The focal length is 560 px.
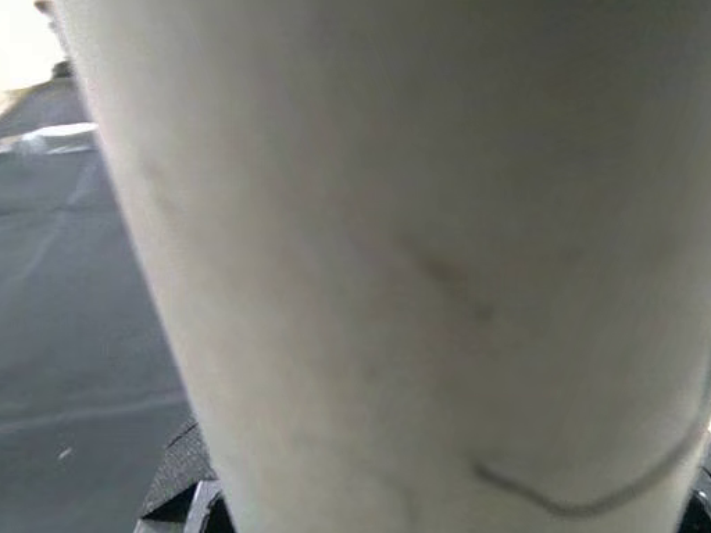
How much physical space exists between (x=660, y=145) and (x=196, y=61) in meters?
0.034

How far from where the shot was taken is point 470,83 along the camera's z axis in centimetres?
3.6

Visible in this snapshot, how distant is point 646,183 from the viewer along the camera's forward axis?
4.0 centimetres

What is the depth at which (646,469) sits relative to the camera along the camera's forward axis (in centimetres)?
5.7

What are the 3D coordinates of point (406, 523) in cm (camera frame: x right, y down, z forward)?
(0.5, 2.6, 5.7)

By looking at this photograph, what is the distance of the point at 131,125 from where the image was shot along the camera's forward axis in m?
0.046

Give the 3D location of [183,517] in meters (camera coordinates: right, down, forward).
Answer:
(-0.020, 0.029, 0.066)

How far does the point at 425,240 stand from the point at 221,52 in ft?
0.065

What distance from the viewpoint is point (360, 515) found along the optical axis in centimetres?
5.7

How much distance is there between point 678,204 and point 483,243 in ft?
0.050

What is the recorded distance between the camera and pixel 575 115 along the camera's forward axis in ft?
0.122

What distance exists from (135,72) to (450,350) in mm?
33

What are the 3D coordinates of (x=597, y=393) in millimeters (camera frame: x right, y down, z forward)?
(21, 11, 49)

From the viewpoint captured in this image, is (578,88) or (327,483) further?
(327,483)

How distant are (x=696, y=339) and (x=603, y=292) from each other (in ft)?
0.045

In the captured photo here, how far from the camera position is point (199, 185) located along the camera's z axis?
0.045 meters

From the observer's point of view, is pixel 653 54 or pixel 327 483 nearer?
pixel 653 54

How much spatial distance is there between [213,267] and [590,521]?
4.6 cm

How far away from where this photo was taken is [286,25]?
37mm

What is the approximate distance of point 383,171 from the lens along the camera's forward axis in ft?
0.131
